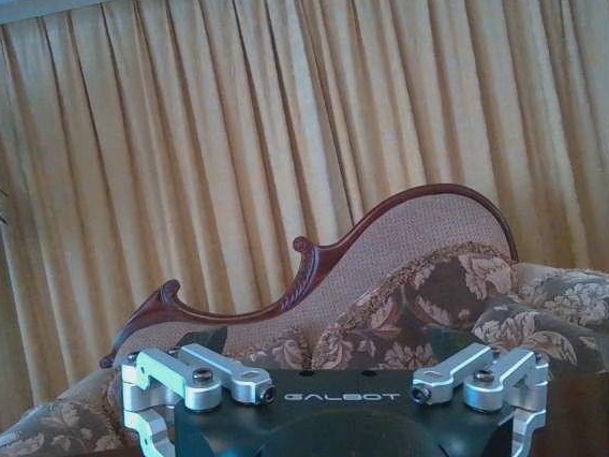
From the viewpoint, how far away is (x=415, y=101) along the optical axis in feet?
7.066

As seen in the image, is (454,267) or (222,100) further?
(222,100)

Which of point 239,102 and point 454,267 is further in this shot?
point 239,102

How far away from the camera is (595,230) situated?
2.122 meters

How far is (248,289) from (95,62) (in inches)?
56.48

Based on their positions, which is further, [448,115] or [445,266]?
[448,115]

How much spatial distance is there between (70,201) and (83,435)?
1389 millimetres

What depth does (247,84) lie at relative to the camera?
2172mm

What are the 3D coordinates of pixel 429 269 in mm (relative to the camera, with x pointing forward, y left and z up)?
(1353, -404, -134)

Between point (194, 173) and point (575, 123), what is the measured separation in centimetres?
197.0

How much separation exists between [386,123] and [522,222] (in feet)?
2.819

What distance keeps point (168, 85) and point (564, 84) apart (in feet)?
6.640

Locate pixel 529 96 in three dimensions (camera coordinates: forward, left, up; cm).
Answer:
(212.4, -114.2, 67.3)

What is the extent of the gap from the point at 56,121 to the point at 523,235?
251.4cm

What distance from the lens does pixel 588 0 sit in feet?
6.838

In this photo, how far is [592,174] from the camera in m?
2.124

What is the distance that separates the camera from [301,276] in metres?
1.664

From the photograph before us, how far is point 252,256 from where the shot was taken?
2204mm

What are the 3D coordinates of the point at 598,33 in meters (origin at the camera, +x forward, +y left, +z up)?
(2.077, -1.462, 0.967)

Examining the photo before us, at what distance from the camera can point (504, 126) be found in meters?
2.120

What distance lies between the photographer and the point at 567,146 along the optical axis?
2.063 metres
